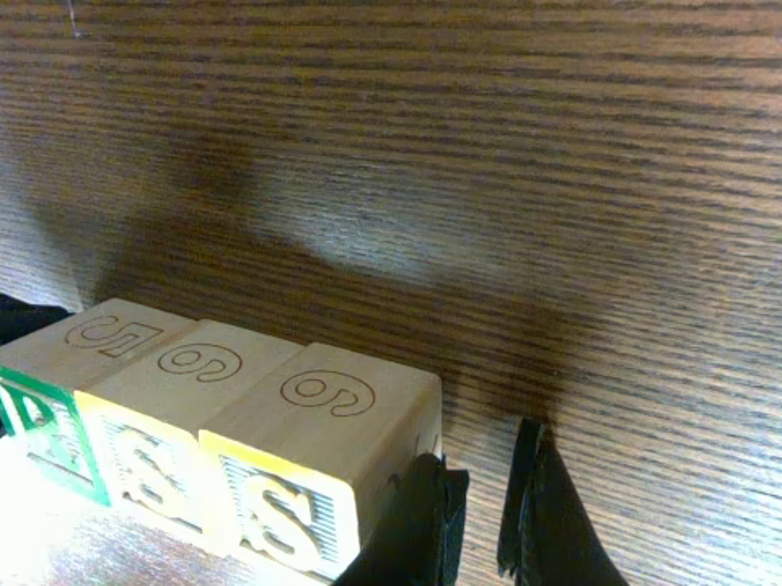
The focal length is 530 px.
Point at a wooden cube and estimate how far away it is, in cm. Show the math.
Location: (329, 428)
Edge pixels: (236, 546), (383, 362)
Span in the image = √((383 − 236)² + (546 − 362)²) = 236 px
Physical span ≈ 4.2 cm
Distance = focal length × physical span ÷ span in the image = 530 × 4.2 ÷ 236 = 9.4 cm
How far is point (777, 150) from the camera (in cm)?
6.7
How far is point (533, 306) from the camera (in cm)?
8.8
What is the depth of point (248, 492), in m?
0.087
